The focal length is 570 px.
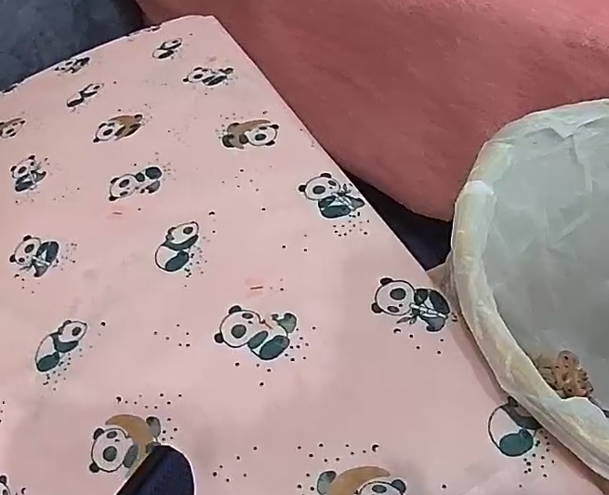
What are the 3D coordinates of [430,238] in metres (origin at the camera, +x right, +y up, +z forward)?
(0.119, 0.009, 0.538)

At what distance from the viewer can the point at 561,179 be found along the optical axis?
33.0 cm

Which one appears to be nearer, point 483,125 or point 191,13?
point 483,125

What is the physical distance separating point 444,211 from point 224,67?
23.3 cm

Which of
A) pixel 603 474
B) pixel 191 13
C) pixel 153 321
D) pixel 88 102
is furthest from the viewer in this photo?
pixel 191 13

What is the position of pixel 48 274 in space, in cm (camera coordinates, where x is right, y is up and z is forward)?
(-14.3, -1.3, 29.6)

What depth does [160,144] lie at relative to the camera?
13.97 inches

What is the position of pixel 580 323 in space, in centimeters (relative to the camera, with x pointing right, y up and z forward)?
(22.2, -6.1, 42.3)

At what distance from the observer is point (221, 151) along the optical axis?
0.338 m

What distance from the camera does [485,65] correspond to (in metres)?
0.398

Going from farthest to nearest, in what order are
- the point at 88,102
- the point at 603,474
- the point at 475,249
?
the point at 88,102 → the point at 475,249 → the point at 603,474

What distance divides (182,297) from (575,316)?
1.035 feet

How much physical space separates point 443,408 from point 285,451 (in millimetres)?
65

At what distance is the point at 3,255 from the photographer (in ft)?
1.024

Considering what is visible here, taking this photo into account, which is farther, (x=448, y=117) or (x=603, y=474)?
(x=448, y=117)

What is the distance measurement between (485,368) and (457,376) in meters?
0.012

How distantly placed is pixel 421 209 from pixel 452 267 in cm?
28.6

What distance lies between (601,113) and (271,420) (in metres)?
0.251

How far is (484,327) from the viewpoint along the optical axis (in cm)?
21.7

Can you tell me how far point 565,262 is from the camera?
391 mm

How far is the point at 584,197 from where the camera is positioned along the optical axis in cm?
34.8

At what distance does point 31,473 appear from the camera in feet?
0.724
